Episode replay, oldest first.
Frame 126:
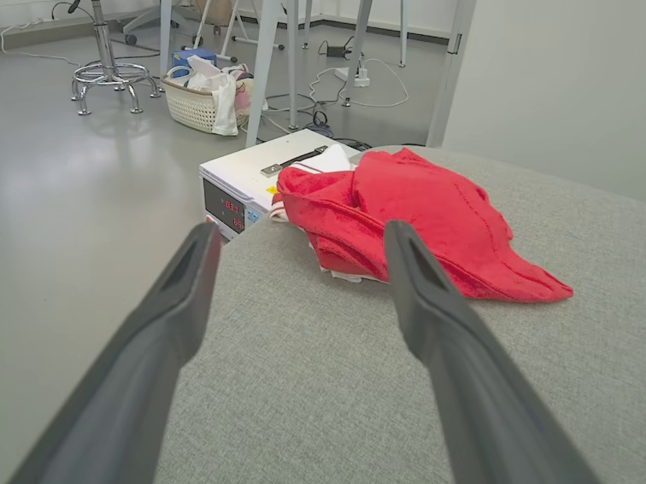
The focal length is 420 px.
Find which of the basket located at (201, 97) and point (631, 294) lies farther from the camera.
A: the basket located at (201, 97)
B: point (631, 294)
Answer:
A
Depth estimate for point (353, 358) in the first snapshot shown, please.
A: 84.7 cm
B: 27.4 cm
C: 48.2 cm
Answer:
B
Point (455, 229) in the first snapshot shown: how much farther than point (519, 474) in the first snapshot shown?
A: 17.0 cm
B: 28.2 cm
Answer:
B
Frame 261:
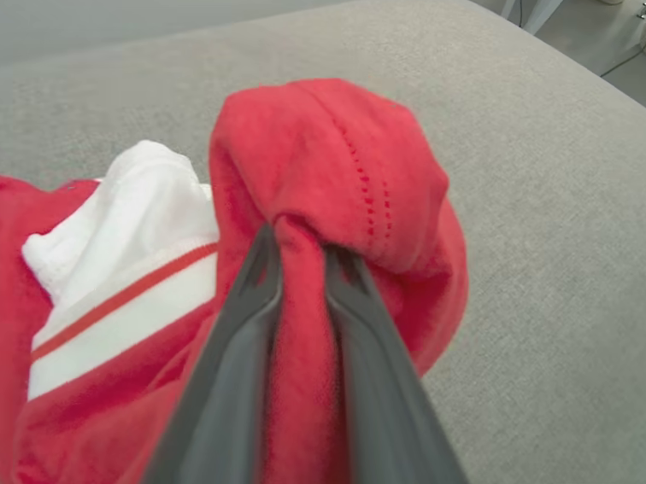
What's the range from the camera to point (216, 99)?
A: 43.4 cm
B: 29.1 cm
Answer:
B
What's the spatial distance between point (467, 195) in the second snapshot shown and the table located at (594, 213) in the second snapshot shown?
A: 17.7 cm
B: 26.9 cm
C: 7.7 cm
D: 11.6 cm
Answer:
D
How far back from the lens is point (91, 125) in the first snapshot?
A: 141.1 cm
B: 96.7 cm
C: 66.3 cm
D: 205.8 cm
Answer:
A
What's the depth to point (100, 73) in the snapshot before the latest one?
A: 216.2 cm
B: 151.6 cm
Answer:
B
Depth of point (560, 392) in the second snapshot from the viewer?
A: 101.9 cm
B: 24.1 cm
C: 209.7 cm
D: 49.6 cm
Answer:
B
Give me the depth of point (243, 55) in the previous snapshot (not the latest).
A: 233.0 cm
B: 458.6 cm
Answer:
A
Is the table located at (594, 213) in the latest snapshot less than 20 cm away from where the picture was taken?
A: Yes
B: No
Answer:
B
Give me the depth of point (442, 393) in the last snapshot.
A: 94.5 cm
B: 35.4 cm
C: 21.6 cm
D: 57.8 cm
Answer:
C
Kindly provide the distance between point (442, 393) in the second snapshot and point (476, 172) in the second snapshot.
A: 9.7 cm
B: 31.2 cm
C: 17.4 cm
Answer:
C
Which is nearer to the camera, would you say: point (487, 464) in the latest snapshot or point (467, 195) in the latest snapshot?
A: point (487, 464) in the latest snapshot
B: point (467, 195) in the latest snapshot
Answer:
A
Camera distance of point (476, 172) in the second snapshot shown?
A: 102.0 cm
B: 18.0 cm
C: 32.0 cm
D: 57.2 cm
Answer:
C
